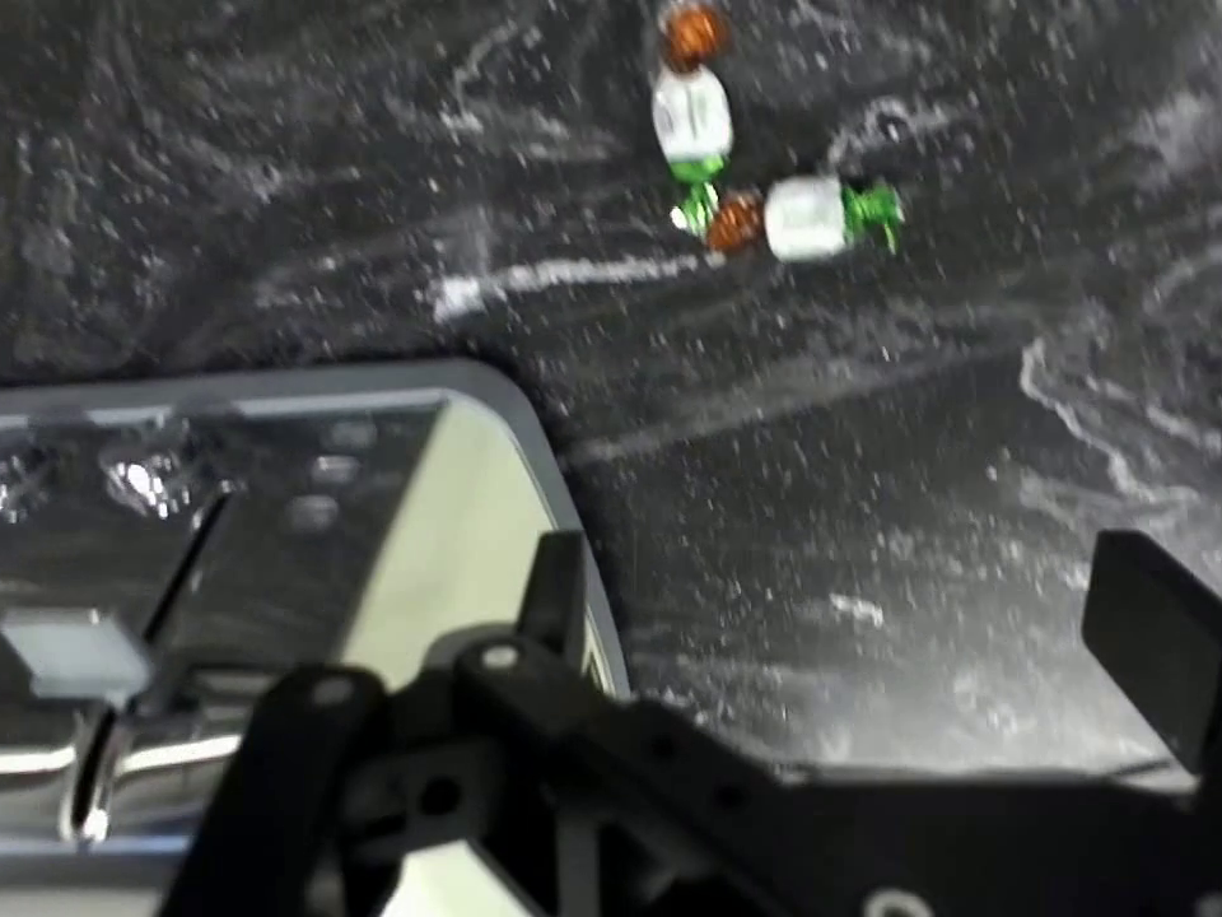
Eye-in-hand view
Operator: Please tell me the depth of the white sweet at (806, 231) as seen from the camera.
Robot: The depth is 10.6 inches.
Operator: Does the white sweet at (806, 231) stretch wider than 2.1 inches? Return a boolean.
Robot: false
